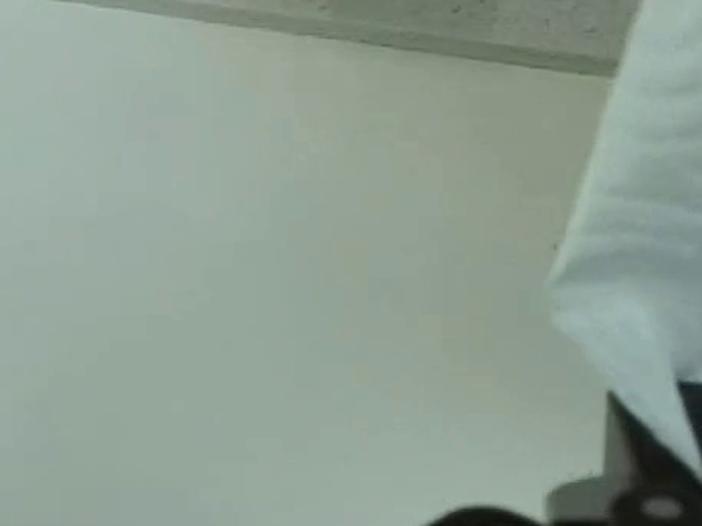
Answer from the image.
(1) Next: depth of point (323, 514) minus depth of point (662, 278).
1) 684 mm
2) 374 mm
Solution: 2
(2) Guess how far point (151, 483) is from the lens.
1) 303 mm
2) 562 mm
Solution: 2
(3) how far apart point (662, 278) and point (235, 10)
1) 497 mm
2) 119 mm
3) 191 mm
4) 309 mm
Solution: 1
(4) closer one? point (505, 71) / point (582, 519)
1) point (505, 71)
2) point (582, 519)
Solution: 2
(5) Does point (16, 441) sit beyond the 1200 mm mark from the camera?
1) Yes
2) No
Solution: 2
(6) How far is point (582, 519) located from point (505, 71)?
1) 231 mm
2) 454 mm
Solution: 2
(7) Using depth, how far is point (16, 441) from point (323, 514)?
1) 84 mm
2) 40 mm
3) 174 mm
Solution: 3
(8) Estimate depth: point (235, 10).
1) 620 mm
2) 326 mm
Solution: 1
